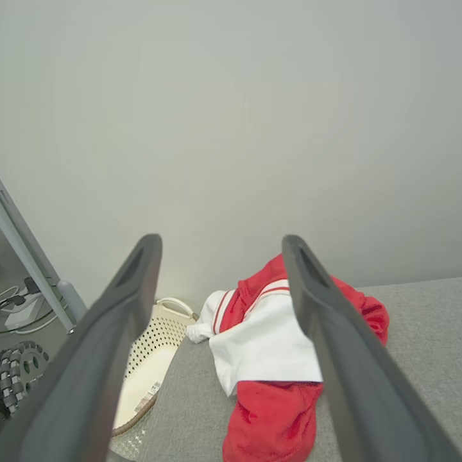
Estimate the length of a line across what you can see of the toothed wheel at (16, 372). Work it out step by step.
Actual size ≈ 13.3 cm
Endpoints: (2, 392), (36, 344)
Size in pixels = sqrt((36 - 2)^2 + (392 - 344)^2) = 59 px
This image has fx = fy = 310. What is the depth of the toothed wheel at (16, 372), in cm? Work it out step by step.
Distance = focal length * actual size / size in pixels = 310 * 13.3 / 59 = 69.9 cm
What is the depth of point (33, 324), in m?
1.045
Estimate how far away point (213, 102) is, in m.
0.543
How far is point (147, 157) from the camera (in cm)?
61.5
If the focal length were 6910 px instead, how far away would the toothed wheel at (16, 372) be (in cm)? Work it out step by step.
Distance = focal length * actual size / size in pixels = 6910 * 13.3 / 59 = 1557.7 cm
